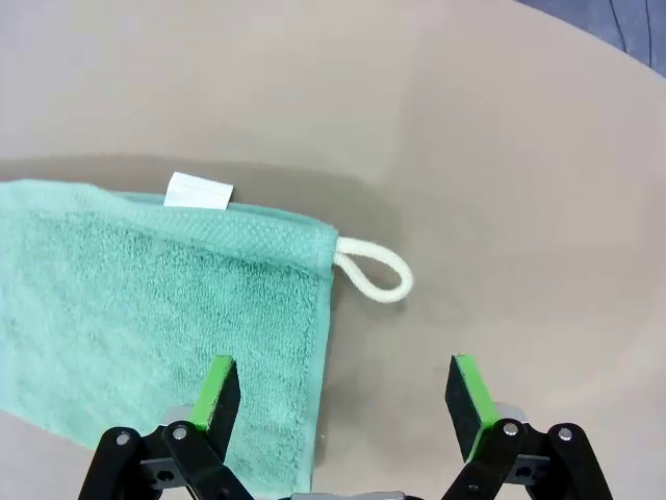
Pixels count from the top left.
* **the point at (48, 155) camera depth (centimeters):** 16.1
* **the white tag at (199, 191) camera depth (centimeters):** 16.3
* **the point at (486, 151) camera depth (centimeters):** 15.5
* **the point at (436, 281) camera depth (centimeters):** 17.1
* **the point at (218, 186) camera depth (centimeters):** 16.3
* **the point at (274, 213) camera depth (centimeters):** 16.0
